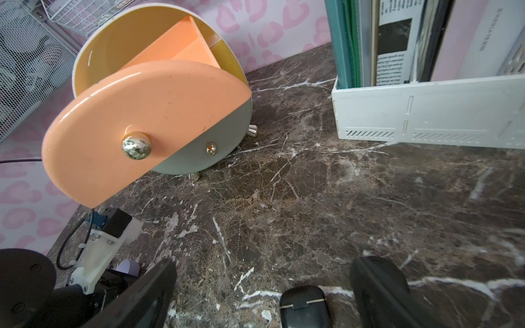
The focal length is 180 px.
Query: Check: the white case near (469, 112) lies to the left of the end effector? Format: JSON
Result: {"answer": false}
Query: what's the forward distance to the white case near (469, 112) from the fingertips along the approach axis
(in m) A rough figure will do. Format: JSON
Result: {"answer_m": 0.13}
